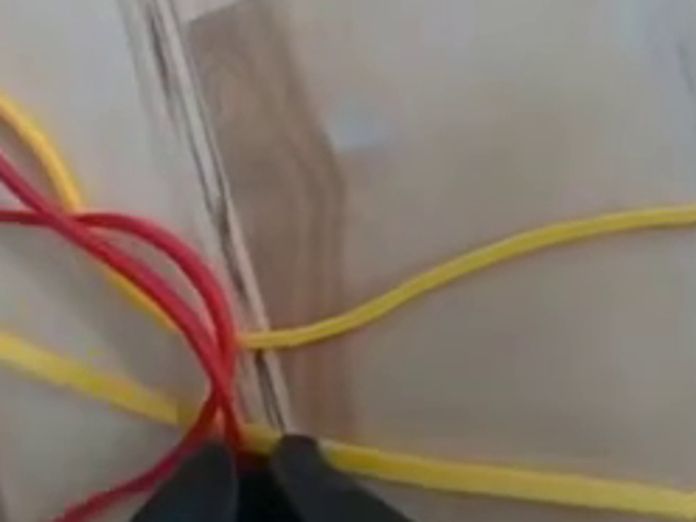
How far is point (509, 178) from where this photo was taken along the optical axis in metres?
0.103

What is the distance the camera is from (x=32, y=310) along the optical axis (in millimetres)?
114

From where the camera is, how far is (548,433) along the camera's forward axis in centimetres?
10.5

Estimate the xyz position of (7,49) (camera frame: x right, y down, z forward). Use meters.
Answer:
(-0.043, -0.027, 0.112)

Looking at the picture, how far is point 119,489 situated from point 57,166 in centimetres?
4.3

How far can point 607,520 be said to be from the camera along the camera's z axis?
105 mm

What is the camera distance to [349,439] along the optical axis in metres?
0.109

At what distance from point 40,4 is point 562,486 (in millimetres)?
84

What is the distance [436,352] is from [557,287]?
0.048 feet

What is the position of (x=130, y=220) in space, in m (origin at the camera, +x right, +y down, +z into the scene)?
(-0.027, -0.005, 0.110)

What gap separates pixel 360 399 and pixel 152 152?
0.127 ft

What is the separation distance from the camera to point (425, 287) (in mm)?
106

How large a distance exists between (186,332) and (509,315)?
3.7 centimetres

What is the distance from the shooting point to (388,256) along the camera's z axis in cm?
10.6

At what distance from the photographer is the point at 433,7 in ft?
0.338

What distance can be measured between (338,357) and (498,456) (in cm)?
2.1

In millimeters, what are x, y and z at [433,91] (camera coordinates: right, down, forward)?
(9, -18, 104)

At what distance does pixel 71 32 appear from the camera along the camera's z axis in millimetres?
110
